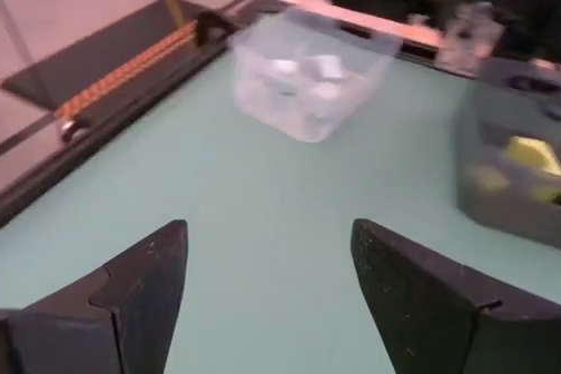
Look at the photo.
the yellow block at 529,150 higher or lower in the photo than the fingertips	higher
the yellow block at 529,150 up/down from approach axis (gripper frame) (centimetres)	down by 4
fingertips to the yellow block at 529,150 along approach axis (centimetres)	26
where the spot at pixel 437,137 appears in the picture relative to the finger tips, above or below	above
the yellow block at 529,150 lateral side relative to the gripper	right
